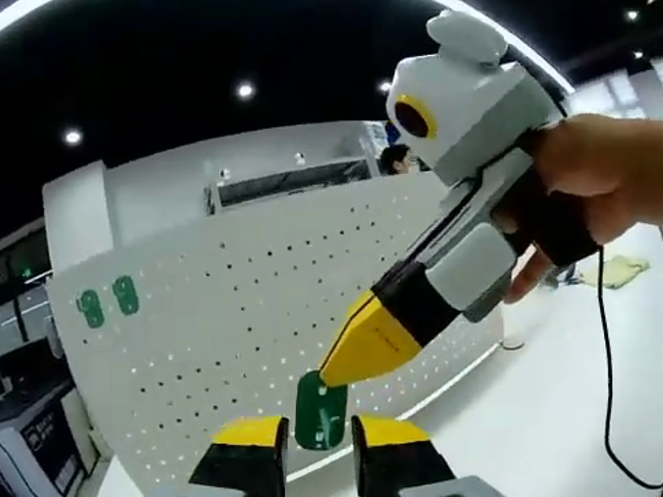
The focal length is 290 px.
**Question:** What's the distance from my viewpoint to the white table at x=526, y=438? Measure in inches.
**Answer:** 9.4 inches.

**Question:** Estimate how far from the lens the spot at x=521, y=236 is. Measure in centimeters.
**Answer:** 10.1 centimeters.

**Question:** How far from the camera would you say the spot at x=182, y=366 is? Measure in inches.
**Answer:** 11.1 inches.

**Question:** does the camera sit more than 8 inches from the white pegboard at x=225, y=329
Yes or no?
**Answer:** Yes.

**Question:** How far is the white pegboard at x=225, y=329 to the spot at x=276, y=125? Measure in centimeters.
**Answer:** 315.5 centimeters.

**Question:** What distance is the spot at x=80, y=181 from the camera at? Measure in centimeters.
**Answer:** 186.0 centimeters.

